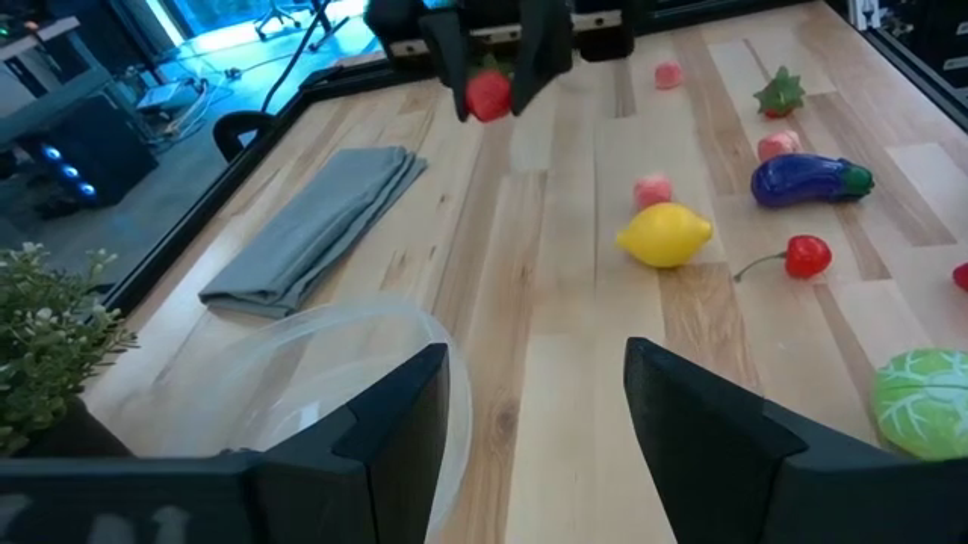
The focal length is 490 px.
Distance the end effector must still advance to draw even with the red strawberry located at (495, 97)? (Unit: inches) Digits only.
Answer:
9.2
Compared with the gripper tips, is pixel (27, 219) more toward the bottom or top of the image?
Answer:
Top.
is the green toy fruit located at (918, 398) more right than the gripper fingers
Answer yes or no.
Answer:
Yes.
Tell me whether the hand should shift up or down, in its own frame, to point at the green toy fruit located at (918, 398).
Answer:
down
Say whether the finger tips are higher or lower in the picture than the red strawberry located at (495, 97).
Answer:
Lower.
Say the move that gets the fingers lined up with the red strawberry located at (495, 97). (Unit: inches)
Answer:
left 0.3 and up 2.2
